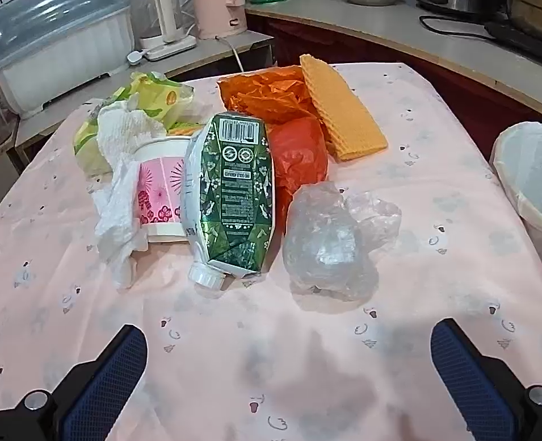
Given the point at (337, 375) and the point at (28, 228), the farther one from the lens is the point at (28, 228).
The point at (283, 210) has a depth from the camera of 28.6 cm.
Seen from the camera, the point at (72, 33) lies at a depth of 64.2 cm.
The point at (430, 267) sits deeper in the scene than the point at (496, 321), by 4.5 cm.
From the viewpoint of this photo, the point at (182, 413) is 20.2 cm away.
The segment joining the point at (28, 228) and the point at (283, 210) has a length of 33.1 cm.
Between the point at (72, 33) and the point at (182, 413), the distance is 82.6 cm.
